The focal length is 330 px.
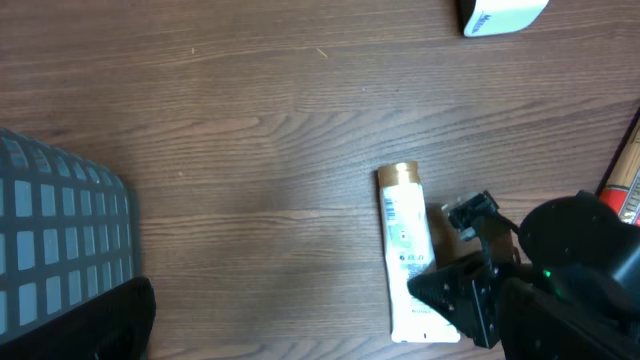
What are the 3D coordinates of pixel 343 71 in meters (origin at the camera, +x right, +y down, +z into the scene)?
(0.029, -0.145, 0.429)

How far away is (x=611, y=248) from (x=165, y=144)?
45.1 centimetres

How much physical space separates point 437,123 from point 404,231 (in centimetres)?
15.3

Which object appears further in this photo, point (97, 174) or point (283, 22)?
point (283, 22)

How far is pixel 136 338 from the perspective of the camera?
0.086 metres

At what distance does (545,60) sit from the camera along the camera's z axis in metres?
0.428

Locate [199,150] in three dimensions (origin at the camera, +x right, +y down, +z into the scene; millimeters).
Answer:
(-159, -40, 422)

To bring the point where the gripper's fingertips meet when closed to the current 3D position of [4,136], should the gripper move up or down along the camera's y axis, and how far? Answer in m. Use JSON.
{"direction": "up", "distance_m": 0.066}

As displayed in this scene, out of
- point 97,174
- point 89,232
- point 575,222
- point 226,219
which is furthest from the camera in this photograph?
point 226,219

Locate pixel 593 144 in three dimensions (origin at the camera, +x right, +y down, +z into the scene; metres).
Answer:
(0.353, -0.048, 0.417)

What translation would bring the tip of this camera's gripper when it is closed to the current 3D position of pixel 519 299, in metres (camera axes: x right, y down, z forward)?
(0.052, -0.003, -0.012)

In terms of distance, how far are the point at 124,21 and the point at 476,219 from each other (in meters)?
0.506

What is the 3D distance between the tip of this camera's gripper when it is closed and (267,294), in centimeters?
33.5

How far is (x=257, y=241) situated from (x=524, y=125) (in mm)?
376

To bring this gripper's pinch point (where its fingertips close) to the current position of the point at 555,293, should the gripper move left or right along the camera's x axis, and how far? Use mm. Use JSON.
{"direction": "right", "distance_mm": 158}

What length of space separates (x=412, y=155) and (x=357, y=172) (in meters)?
0.074

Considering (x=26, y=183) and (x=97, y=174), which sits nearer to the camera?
(x=26, y=183)

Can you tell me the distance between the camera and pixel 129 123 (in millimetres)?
427

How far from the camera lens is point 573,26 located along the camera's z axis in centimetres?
43.2

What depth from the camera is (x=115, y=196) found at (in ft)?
1.156

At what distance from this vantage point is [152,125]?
1.397ft

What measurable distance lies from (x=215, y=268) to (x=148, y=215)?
11.1 cm

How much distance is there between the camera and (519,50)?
43.0 centimetres

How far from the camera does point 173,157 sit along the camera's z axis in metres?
0.421

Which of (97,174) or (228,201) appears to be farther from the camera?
(228,201)

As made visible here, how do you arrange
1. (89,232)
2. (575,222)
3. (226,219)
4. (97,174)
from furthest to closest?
(226,219) > (97,174) > (89,232) > (575,222)

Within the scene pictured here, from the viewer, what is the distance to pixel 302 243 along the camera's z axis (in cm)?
41.0
